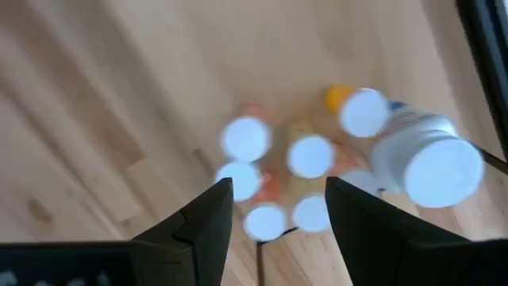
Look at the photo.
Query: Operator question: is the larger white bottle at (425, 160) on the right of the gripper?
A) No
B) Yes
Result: B)
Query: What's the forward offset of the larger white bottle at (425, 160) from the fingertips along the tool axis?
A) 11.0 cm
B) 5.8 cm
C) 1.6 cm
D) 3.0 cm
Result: C)
